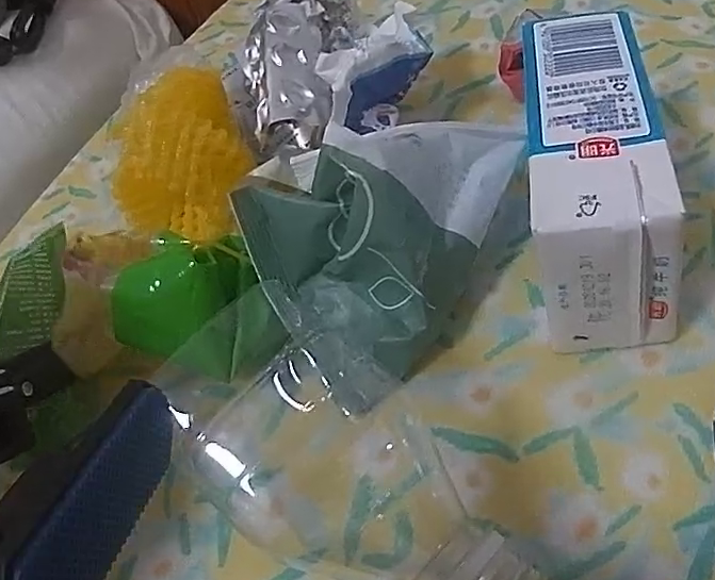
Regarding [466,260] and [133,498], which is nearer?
[133,498]

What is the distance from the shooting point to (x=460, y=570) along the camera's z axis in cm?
16.6

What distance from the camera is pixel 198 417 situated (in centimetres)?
23.8

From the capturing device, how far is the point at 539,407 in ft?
0.66

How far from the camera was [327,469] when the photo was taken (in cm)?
21.1

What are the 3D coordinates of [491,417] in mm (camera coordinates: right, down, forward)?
(42, 41, 205)

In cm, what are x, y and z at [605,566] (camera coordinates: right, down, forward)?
(6.7, 8.0, 16.5)

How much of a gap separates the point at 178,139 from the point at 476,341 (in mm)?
149

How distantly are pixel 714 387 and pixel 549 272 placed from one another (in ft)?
0.23

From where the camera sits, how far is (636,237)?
0.518 feet

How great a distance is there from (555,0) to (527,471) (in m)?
0.27

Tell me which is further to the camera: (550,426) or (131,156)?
(131,156)

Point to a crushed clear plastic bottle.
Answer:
(359, 492)

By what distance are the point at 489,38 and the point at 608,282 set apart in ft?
0.68

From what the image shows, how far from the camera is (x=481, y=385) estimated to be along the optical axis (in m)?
0.21

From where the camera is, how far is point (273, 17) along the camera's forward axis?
0.28 meters

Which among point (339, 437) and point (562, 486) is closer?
point (562, 486)

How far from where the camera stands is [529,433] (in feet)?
0.65
